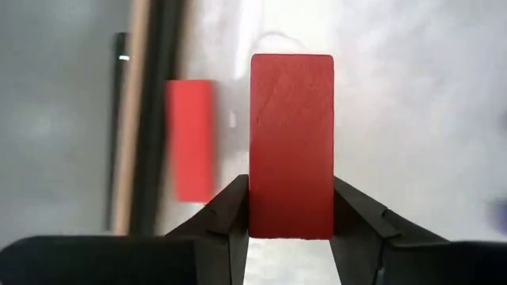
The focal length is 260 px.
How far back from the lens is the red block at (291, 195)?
Around 8.5 centimetres

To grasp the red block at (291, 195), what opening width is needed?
Around 2.8 centimetres

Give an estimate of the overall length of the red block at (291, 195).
Around 6.1 centimetres

